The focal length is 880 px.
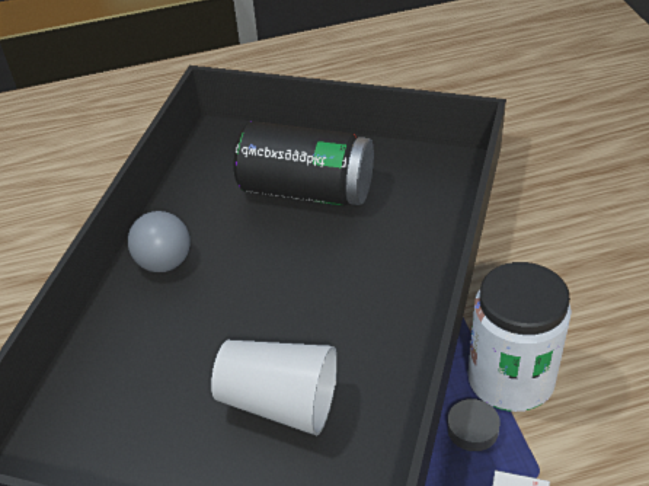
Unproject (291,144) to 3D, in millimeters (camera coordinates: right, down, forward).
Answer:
(-37, -110, 981)

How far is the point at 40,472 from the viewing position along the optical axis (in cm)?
79.0

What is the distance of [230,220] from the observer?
40.04 inches

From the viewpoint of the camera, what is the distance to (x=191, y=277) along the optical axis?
0.956 meters

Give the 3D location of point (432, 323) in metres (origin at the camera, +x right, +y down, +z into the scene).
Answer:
(0.110, 0.082, 0.890)

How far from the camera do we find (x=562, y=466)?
77.1 centimetres

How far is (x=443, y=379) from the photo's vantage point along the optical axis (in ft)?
2.534

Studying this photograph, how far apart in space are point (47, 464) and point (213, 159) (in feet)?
1.473

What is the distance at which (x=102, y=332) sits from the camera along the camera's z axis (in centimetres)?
90.6

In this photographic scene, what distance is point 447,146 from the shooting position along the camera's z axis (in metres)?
1.090

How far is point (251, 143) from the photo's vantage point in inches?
39.01

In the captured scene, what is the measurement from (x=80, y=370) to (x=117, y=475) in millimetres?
133

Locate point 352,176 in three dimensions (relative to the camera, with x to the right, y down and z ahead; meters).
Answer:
(0.031, -0.073, 0.966)

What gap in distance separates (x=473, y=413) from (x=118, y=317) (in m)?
0.382

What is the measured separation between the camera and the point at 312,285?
936 mm
